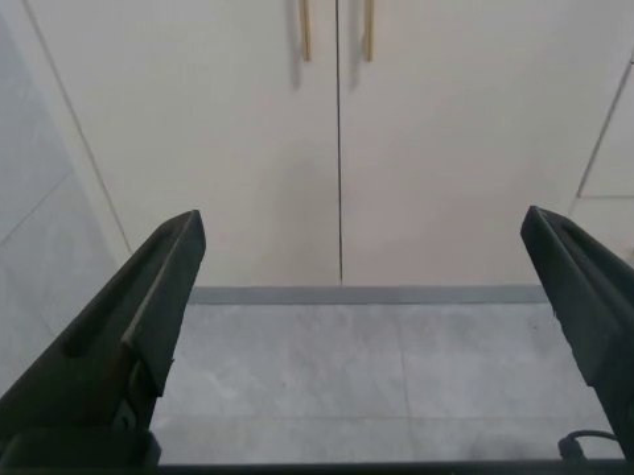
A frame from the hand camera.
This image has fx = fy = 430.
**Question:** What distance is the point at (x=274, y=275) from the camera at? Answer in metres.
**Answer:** 0.873 metres.

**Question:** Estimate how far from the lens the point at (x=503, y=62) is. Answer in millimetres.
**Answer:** 589 millimetres.

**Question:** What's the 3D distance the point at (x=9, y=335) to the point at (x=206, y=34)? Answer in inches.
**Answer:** 18.5 inches.

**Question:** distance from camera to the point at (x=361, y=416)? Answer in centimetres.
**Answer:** 78.4 centimetres.

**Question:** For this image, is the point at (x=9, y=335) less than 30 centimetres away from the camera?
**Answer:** No.

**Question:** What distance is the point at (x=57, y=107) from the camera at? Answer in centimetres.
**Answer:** 64.3 centimetres.

